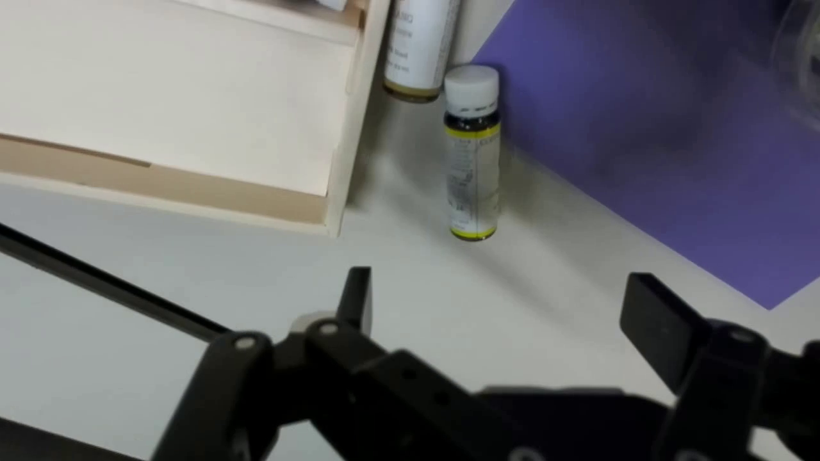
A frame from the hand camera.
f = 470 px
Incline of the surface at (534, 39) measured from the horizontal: 1°
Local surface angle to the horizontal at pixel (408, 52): 10°
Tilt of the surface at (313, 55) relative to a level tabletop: 1°
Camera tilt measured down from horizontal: 53°
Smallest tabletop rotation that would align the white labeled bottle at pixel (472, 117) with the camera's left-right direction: 85°
